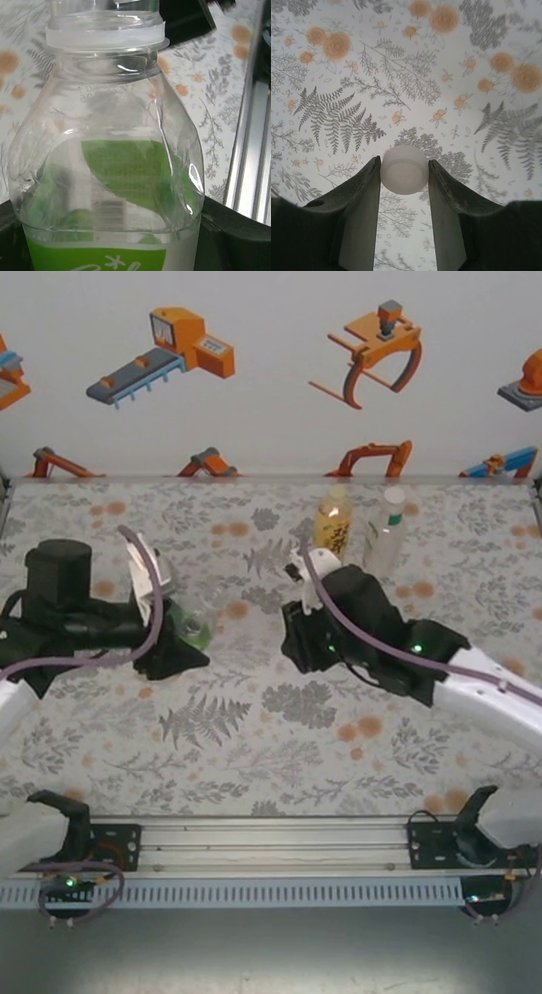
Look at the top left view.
From where the picture was taken, the rail near (x=262, y=146) is about 461 mm away.
The segment joining pixel (x=199, y=224) and the rail near (x=262, y=146) has a length of 419 mm.
The 3D distance between pixel (x=242, y=228) and pixel (x=233, y=158) comes to 385 mm.
Pixel (x=233, y=158) sits 443 mm from the camera.
From where the picture was taken, pixel (x=181, y=65) is about 485 mm away.
From the camera's viewpoint, the closer of pixel (x=264, y=38) and pixel (x=242, y=228) is pixel (x=242, y=228).
The scene depth at pixel (x=13, y=12) is 457 mm.
